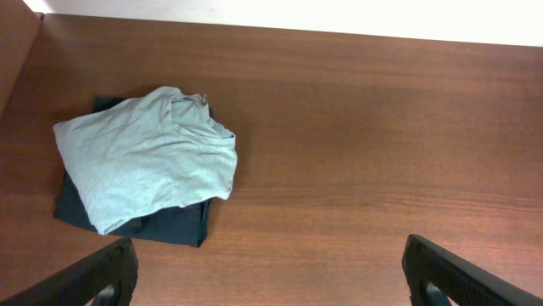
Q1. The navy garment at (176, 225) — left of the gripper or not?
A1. yes

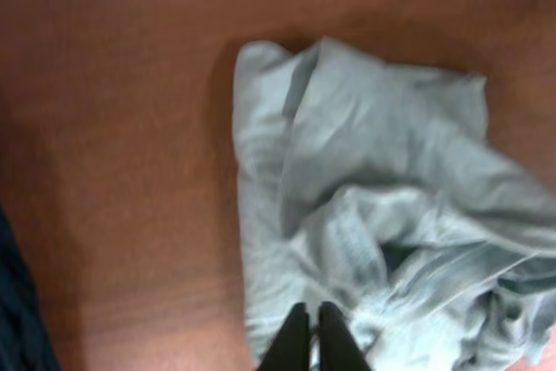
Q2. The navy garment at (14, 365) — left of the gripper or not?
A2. yes

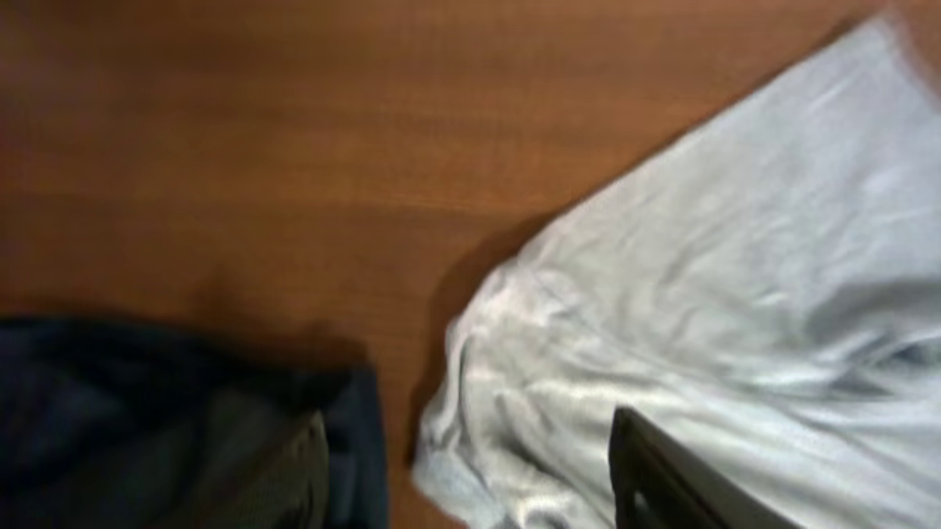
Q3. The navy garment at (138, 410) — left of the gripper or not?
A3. yes

